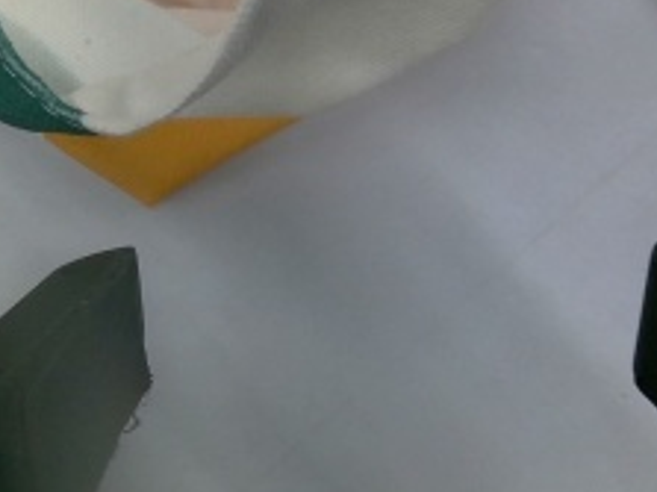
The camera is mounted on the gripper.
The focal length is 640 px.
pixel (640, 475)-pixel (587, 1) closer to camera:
pixel (587, 1)
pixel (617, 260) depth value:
0.183 m
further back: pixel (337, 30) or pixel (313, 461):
pixel (313, 461)
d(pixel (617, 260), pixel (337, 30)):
0.114 m
